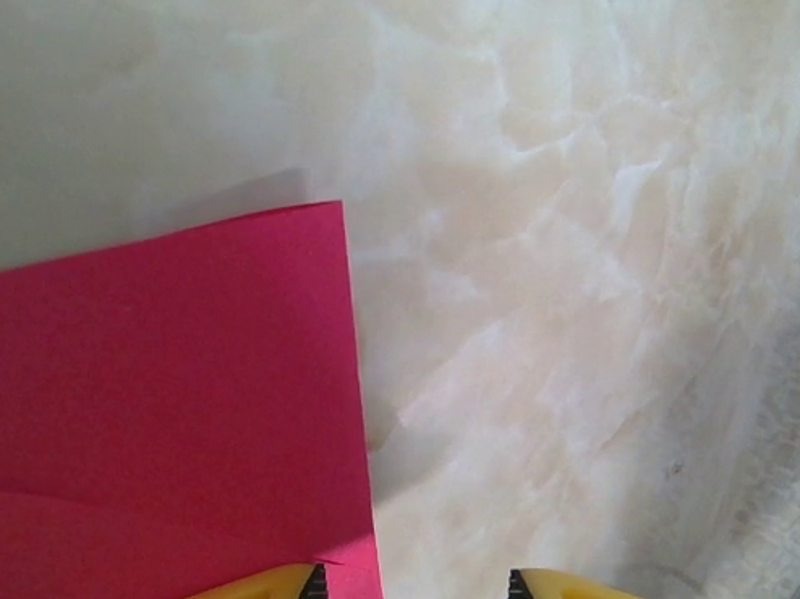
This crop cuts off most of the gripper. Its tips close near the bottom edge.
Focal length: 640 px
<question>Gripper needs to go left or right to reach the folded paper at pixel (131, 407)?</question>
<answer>left</answer>
